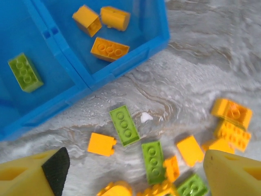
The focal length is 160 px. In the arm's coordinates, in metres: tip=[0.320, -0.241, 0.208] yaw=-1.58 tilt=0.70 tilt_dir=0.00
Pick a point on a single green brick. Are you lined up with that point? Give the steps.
Single green brick: pixel (24, 73)
Going straight down, the gripper lands at: (135, 145)
Gap right in the image: about -0.200 m
Gap up in the image: about 0.125 m
Image right, in the arm's axes = (cos(yaw), sin(yaw)) = (cos(-1.58), sin(-1.58)) = (-0.009, -1.000)
Image up, in the arm's axes = (-sin(yaw), cos(yaw)) = (1.000, -0.009)
Move = gap right * image right + gap up * image up = -0.200 * (-0.009, -1.000) + 0.125 * (1.000, -0.009) = (0.127, 0.199) m
New position = tip + move = (0.320, -0.241) + (0.127, 0.199) = (0.447, -0.042) m
Length of the move = sqrt(0.127^2 + 0.199^2) = 0.236 m
Lined up (within 0.02 m)? 0.236 >= 0.02, so no
